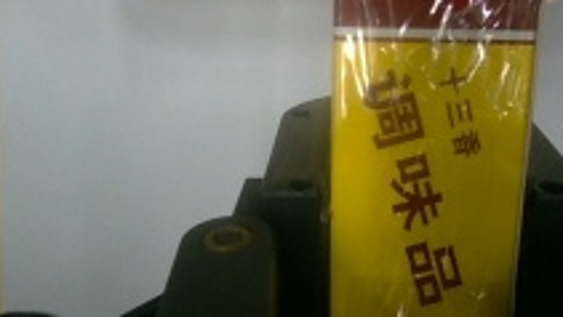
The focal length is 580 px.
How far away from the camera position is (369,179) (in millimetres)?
76

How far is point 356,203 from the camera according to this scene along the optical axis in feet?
0.253

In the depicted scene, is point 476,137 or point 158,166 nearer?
point 476,137

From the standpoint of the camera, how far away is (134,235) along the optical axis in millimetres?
304

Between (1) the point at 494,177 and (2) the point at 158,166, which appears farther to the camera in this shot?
(2) the point at 158,166

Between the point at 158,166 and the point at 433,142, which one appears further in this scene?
the point at 158,166

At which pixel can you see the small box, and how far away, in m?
(433,163), 0.075 m

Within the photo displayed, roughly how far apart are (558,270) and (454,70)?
31 millimetres

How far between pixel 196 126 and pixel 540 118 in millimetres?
176

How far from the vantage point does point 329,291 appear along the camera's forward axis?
3.16 inches

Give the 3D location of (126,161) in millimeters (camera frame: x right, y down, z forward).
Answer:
(-75, 1, 298)

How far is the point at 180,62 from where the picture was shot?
288 millimetres

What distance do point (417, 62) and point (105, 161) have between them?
9.77 inches

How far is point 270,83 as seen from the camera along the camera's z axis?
289 millimetres

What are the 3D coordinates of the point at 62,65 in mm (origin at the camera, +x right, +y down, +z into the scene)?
(-104, -46, 290)

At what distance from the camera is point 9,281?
0.310 meters

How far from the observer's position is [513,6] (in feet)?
0.226

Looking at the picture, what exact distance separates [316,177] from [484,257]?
0.083 ft
